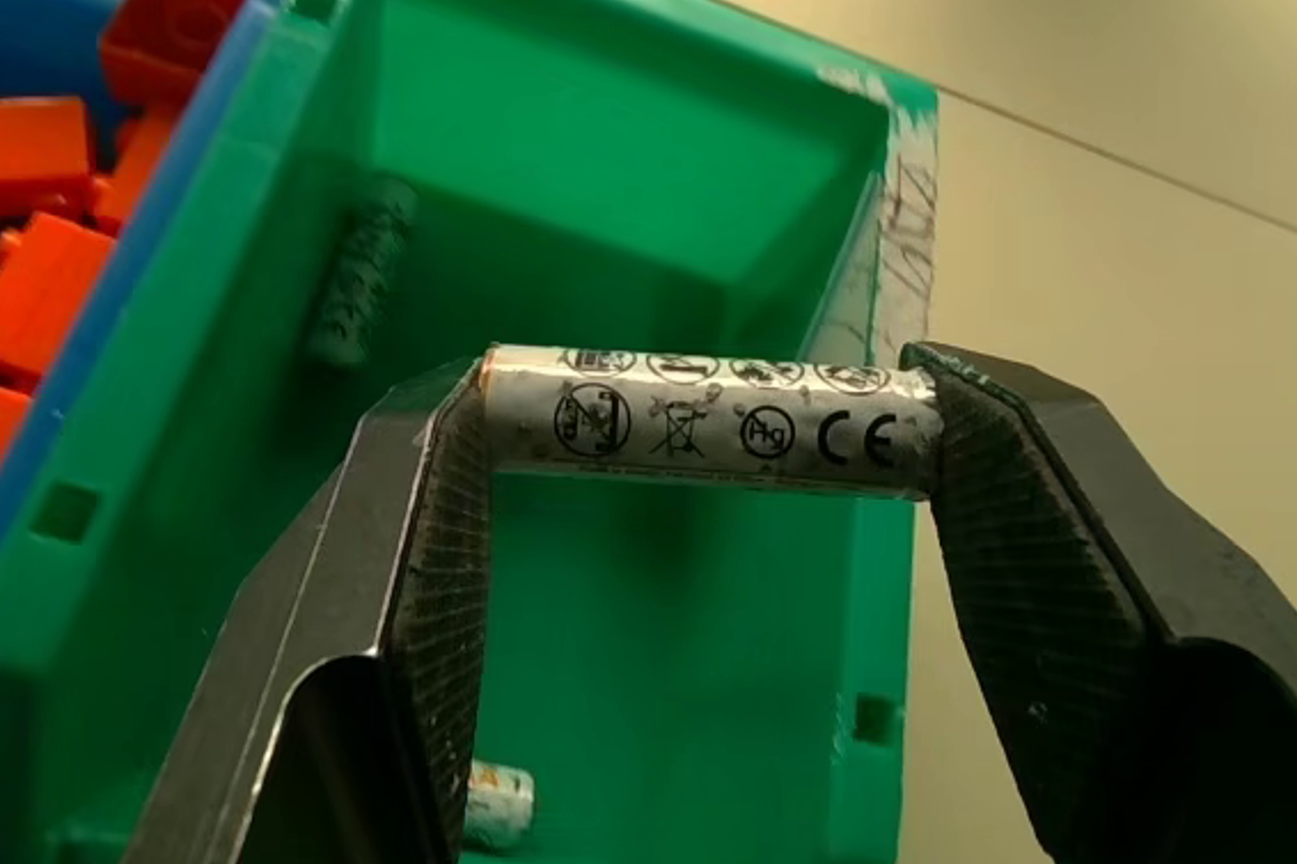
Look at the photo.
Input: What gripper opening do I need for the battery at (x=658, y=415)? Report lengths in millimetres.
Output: 12 millimetres
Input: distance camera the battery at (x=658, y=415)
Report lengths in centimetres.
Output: 9.2 centimetres
